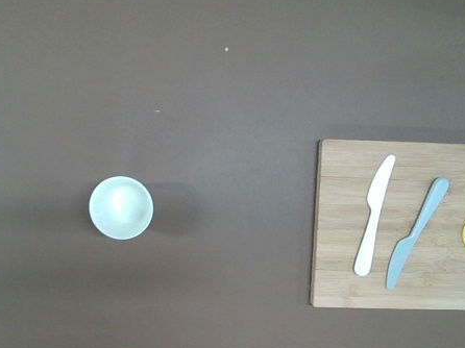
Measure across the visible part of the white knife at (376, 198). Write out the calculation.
Real span ~ 16.9 cm
Edges: (359, 275), (386, 157)
Span in the image = sqrt((386 - 359)**2 + (275 - 157)**2) = 121 px
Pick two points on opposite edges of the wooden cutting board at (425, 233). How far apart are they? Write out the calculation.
Real span ~ 23.7 cm
Edges: (424, 309), (427, 144)
Span in the image = sqrt((427 - 424)**2 + (309 - 144)**2) = 165 px
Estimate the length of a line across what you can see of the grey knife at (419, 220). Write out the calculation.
Real span ~ 16.9 cm
Edges: (386, 283), (443, 177)
Span in the image = sqrt((443 - 386)**2 + (283 - 177)**2) = 120 px
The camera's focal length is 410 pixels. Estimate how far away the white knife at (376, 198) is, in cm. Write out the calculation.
Distance from the camera = focal length * real span / span in the image = 410 * 16.9 / 121 = 57.3 cm
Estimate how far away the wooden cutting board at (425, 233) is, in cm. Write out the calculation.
Distance from the camera = focal length * real span / span in the image = 410 * 23.7 / 165 = 58.9 cm
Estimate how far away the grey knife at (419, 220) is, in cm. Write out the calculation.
Distance from the camera = focal length * real span / span in the image = 410 * 16.9 / 120 = 57.7 cm
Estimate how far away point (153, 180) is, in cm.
56.6
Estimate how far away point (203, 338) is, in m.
0.587
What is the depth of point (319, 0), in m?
0.549
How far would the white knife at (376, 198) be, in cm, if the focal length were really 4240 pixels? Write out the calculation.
Distance from the camera = focal length * real span / span in the image = 4240 * 16.9 / 121 = 592.2 cm
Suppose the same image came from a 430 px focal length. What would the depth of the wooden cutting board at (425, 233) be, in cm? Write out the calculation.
Distance from the camera = focal length * real span / span in the image = 430 * 23.7 / 165 = 61.8 cm
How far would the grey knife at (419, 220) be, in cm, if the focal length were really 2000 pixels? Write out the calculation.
Distance from the camera = focal length * real span / span in the image = 2000 * 16.9 / 120 = 281.7 cm
